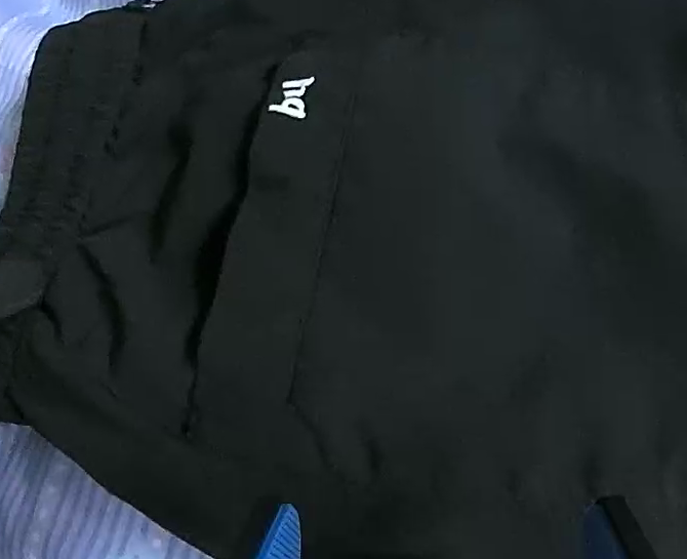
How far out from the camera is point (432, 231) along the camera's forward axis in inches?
6.95

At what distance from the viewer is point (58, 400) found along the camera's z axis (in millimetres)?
196

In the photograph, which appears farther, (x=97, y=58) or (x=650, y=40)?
(x=97, y=58)

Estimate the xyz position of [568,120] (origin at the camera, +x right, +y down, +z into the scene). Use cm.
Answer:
(6.8, -5.0, 18.2)

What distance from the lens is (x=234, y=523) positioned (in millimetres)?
170

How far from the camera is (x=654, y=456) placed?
0.14 metres

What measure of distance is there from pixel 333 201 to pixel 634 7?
0.13m

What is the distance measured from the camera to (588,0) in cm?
19.8

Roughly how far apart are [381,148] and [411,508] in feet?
0.34

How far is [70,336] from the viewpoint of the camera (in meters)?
0.20

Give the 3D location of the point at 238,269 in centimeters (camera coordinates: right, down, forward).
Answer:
(-3.2, -0.3, 19.2)

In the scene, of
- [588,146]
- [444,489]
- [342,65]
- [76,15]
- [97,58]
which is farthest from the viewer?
[76,15]

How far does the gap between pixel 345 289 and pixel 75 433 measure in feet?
0.34

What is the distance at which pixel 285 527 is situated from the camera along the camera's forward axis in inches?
4.17

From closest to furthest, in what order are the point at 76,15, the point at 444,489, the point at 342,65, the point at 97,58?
the point at 444,489, the point at 342,65, the point at 97,58, the point at 76,15

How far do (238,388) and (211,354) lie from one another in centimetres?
1.4

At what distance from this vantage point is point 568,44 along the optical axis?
194mm

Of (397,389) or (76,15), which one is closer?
(397,389)

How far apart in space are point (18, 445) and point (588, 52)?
9.92 inches

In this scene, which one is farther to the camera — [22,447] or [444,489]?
[22,447]

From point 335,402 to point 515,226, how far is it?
7.0 cm

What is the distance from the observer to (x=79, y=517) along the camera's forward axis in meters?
0.20

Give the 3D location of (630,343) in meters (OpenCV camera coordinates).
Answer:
(0.076, 0.016, 0.155)
